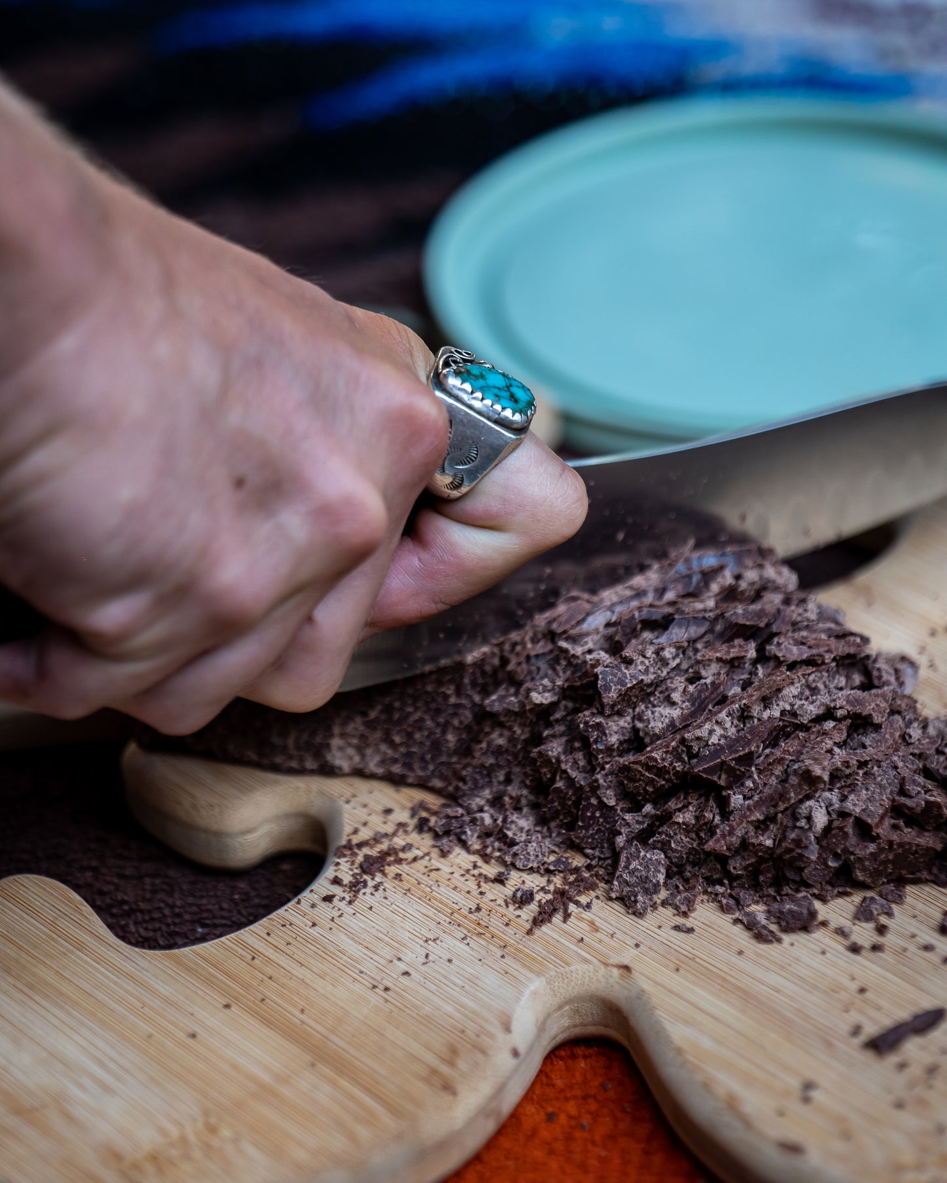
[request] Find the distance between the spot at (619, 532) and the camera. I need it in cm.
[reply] 33.7 centimeters
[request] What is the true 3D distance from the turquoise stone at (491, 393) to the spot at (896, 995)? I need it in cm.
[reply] 13.2 centimeters
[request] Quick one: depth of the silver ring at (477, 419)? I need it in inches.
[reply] 11.2 inches
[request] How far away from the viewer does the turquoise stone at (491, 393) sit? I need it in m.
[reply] 0.285 meters
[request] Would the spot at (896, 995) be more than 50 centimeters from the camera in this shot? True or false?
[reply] false
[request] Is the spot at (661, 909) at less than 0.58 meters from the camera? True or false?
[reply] true
